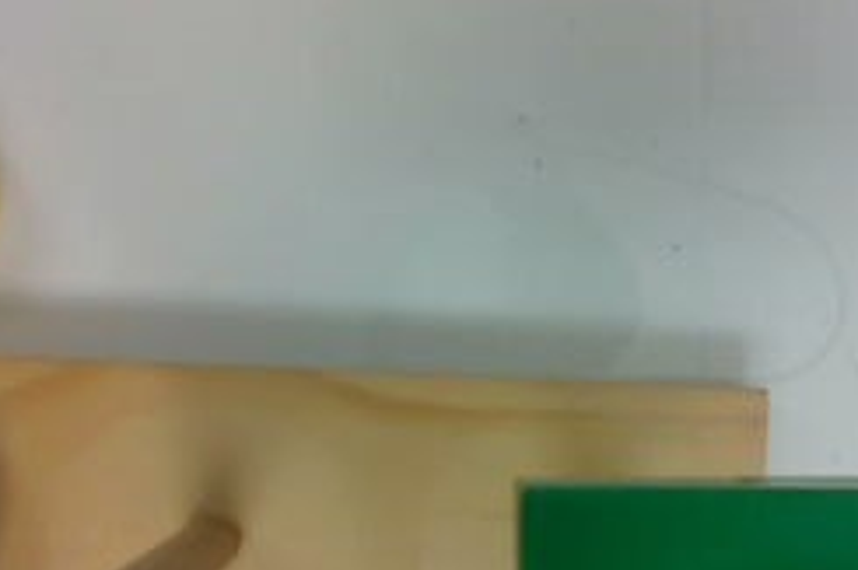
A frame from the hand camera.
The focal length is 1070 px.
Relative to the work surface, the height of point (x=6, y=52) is 0.0 cm.
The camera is 29.0 cm above the work surface.
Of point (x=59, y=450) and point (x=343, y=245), point (x=343, y=245) is lower.
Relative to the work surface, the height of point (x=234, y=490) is 2.0 cm.
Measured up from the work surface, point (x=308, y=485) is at 2.0 cm.
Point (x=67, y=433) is 2.1 cm above the work surface.
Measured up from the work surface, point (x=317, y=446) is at 2.0 cm.
